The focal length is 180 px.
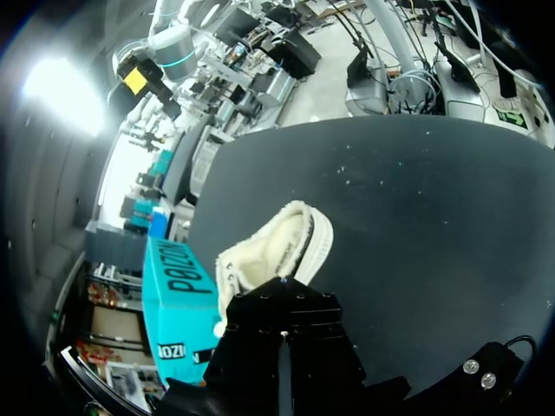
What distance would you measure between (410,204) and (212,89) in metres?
4.099

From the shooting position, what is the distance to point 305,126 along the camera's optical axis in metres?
0.335

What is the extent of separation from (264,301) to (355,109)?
1.071 m

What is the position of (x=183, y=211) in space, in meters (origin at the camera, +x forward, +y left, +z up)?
(1.204, 0.726, 0.013)

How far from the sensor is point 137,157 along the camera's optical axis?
11.046 feet

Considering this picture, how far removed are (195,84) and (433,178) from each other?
3855mm

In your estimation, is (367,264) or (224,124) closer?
(367,264)

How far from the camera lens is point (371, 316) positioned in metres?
0.169

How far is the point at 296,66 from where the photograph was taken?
5.140 feet

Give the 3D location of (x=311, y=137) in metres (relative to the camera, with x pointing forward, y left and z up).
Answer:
(0.316, -0.054, 0.139)

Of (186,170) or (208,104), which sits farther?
(208,104)

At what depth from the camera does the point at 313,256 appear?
0.219 meters

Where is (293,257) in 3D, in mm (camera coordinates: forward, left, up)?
(202, -12, -50)

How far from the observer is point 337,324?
0.071 meters

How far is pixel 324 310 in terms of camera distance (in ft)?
0.251

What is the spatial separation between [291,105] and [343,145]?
1.765 m

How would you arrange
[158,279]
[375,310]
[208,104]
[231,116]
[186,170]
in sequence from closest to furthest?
1. [375,310]
2. [158,279]
3. [186,170]
4. [231,116]
5. [208,104]

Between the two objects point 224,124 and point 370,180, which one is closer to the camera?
point 370,180

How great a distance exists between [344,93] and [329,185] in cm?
144.8

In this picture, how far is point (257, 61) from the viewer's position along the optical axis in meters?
2.611

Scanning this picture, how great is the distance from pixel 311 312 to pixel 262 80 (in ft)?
6.745

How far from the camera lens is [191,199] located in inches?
46.45

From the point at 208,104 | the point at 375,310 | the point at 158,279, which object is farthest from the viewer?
the point at 208,104
